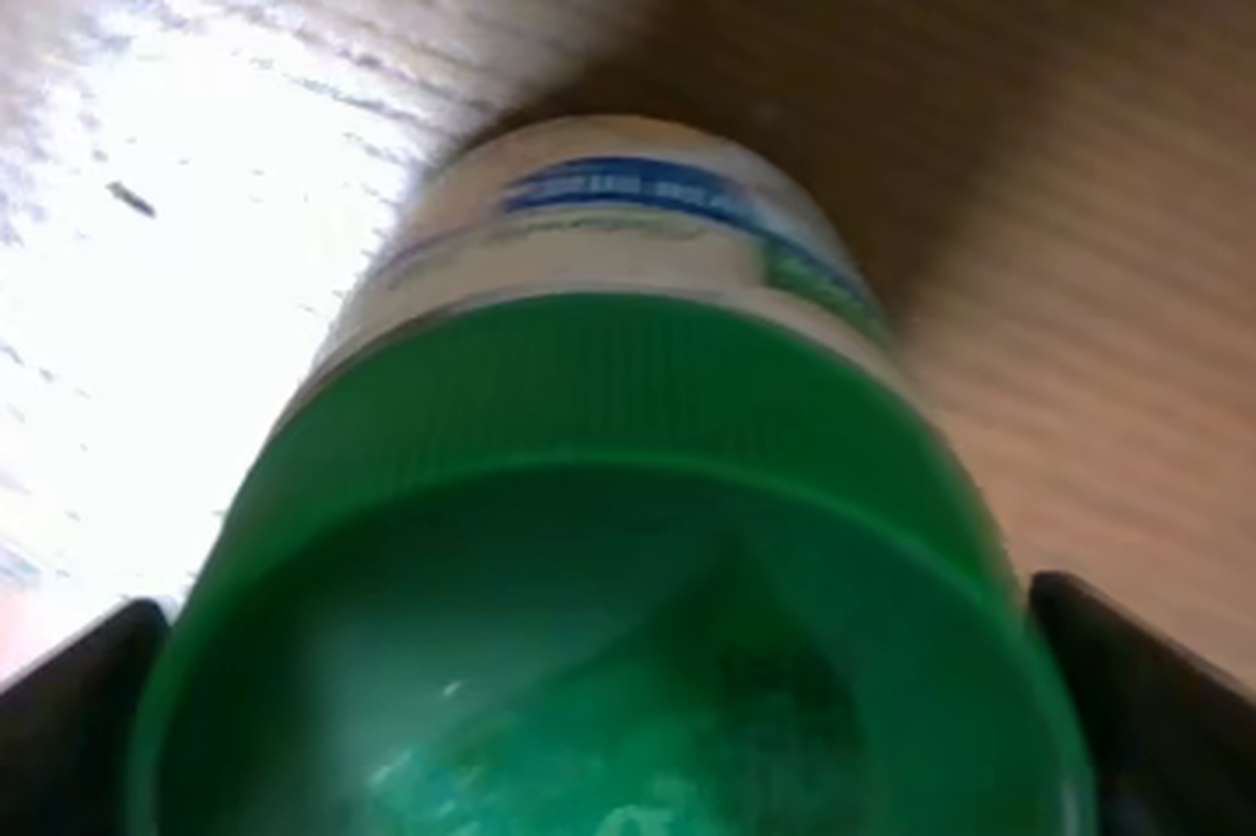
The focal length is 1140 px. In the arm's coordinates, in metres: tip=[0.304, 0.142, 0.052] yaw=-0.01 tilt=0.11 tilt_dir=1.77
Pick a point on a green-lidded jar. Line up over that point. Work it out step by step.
Green-lidded jar: at (603, 659)
Where the gripper would land: (586, 372)
Error right in the picture: about 0.003 m
Error up in the picture: about 0.019 m (measured in the arm's xy plane; from this camera angle, the point appears below the landing spot)
Picture right, in the arm's axes = (cos(yaw), sin(yaw)) = (cos(-0.01), sin(-0.01)) = (1.000, -0.010)
Picture up, in the arm's axes = (-sin(yaw), cos(yaw)) = (0.010, 1.000)
Move = error right * picture right + error up * picture up = 0.003 * (1.000, -0.010) + 0.019 * (0.010, 1.000) = (0.003, 0.019) m
Target = tip + move = (0.304, 0.142) + (0.003, 0.019) = (0.307, 0.161) m
Distance to move = sqrt(0.003^2 + 0.019^2) = 0.019 m
Lined up to begin with (within 0.02 m)? 0.019 < 0.02, so yes
